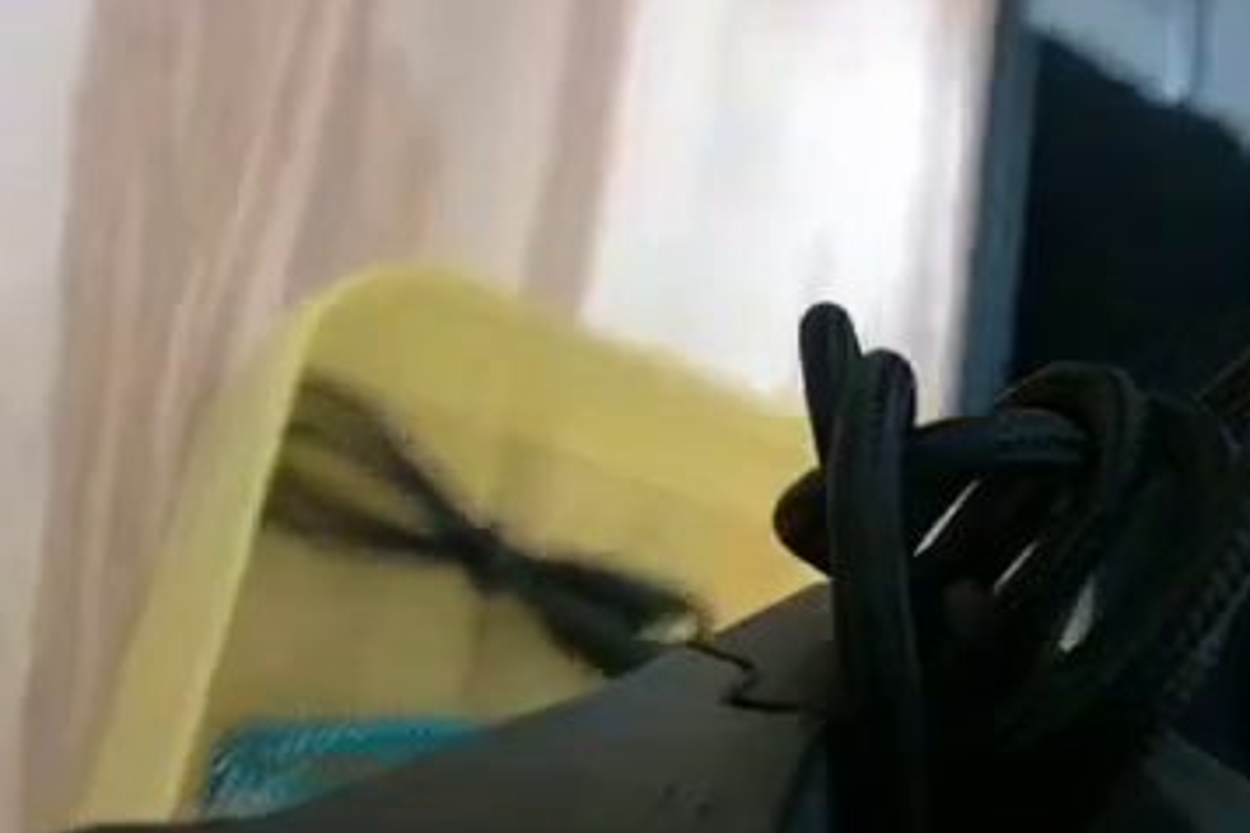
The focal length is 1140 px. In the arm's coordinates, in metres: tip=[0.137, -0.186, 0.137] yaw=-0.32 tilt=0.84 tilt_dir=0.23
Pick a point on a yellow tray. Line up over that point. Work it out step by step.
Yellow tray: pixel (617, 460)
Going straight down, the gripper lands at: (301, 571)
Offset right in the image: about 0.071 m
Offset up in the image: about 0.024 m
Image right, in the arm's axes = (cos(yaw), sin(yaw)) = (cos(-0.32), sin(-0.32)) = (0.949, -0.315)
Image up, in the arm's axes = (-sin(yaw), cos(yaw)) = (0.315, 0.949)
Move = offset right * image right + offset up * image up = 0.071 * (0.949, -0.315) + 0.024 * (0.315, 0.949) = (0.075, 0.000) m
Goal = tip + move = (0.137, -0.186) + (0.075, 0.000) = (0.212, -0.186) m
Length of the move = sqrt(0.075^2 + 0.000^2) = 0.075 m
Lined up before moving (within 0.02 m)? 0.075 >= 0.02, so no
